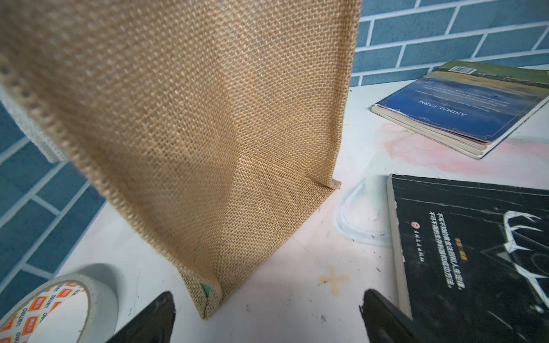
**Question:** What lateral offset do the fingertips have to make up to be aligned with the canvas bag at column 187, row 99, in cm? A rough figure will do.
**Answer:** Left: 4 cm.

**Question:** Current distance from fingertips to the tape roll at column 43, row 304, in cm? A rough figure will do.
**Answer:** Roughly 23 cm.

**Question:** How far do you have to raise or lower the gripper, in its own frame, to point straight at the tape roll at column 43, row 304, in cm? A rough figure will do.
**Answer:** Down: 9 cm.

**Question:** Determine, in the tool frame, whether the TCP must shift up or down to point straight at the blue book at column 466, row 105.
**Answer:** Up.

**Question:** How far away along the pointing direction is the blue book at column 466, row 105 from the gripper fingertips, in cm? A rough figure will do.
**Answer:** Roughly 21 cm.

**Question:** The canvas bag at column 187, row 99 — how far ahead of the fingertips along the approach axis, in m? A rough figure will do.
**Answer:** Roughly 0.03 m.

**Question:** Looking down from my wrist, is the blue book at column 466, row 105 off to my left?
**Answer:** Nope.

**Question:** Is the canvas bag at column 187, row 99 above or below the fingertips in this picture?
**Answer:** Above.

